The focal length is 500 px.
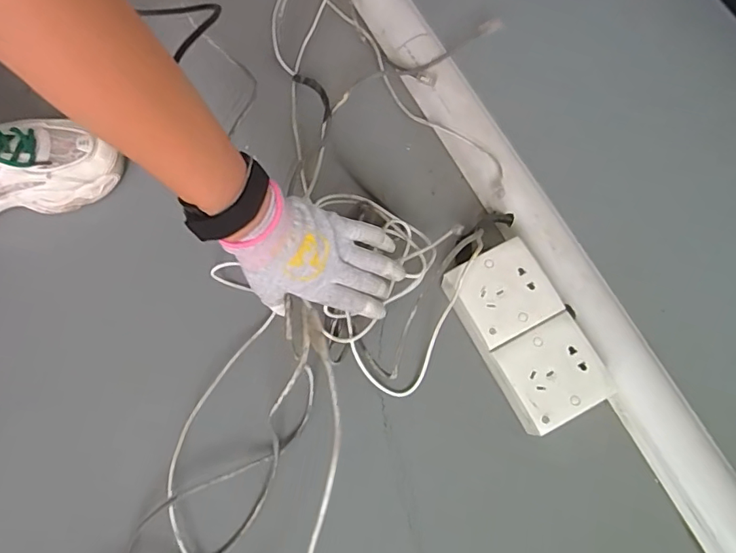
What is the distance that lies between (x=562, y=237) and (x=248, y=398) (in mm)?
366

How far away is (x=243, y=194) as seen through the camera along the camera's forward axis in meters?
0.342

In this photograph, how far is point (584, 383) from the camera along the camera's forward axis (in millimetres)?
457

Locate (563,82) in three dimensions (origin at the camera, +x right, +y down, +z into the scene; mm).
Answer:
(329, -327, 842)

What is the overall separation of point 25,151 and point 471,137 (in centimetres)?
47.0

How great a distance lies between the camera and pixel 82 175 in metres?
0.539

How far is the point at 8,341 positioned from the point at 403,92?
57.7cm

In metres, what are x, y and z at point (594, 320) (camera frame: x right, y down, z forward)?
(0.229, 0.045, 0.505)

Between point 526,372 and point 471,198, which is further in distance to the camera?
point 471,198

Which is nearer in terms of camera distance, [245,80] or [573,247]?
[573,247]

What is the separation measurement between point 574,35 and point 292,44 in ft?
1.576

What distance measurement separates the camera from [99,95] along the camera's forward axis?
0.243m

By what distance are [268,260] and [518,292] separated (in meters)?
0.245

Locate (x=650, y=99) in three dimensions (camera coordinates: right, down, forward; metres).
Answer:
(0.405, -0.253, 0.717)

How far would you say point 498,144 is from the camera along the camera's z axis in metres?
0.552

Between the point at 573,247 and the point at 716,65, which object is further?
the point at 716,65

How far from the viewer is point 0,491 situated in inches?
21.88

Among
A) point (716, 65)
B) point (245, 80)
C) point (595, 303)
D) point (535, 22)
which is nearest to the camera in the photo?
point (595, 303)

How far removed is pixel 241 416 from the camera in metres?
0.509

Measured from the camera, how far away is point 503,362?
0.465 m

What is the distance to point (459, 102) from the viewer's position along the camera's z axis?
1.880 ft

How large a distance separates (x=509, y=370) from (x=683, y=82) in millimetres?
512

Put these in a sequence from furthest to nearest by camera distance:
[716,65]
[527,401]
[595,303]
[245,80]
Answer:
1. [716,65]
2. [245,80]
3. [595,303]
4. [527,401]
